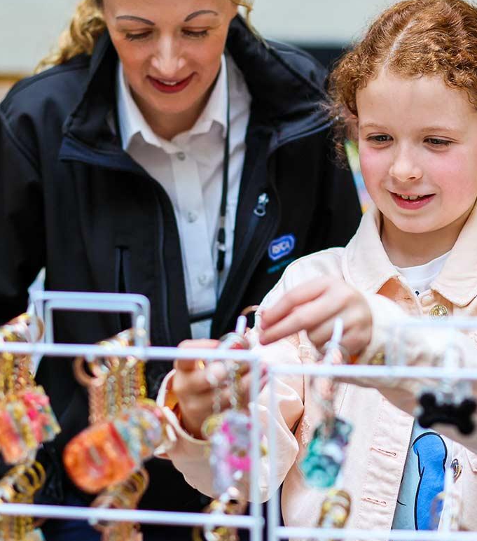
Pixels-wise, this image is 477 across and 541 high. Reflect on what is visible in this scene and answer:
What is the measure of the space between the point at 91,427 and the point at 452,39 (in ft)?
2.22

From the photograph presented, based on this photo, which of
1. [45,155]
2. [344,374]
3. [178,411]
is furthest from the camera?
[45,155]

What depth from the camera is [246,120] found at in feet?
5.83

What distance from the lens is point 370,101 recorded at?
129 cm

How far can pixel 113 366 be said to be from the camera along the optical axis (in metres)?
1.12

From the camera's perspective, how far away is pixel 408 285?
1.32m

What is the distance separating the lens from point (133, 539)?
3.79ft

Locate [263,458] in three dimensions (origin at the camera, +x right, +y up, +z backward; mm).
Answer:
(30, -228, -1243)

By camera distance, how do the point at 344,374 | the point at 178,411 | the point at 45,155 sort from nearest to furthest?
the point at 344,374
the point at 178,411
the point at 45,155

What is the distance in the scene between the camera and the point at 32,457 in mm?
1216

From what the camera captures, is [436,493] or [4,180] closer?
[436,493]

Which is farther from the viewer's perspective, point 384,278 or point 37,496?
point 37,496

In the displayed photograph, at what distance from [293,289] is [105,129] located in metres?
0.66

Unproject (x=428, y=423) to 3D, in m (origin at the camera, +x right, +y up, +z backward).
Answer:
(0.19, -0.16, -1.04)

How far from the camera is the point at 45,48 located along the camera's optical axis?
13.8 ft

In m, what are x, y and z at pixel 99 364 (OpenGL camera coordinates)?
(-0.15, -0.10, -1.13)

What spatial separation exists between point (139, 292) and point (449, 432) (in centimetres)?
67

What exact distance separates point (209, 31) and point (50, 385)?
68 cm

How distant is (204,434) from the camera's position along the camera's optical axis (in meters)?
1.13

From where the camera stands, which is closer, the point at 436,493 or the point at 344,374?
the point at 344,374

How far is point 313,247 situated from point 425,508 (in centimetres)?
63

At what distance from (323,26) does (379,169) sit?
3309 millimetres

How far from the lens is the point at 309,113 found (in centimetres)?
174
